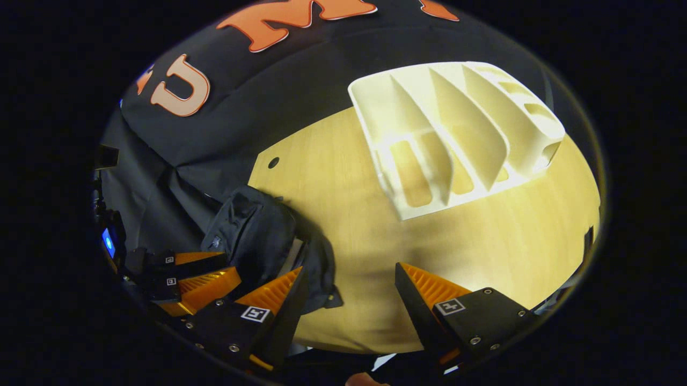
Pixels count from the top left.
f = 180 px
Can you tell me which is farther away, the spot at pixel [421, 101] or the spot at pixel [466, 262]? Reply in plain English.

I'd go with the spot at pixel [421, 101].

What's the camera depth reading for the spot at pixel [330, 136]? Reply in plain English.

About 47.0 cm from the camera.

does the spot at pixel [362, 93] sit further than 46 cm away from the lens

no

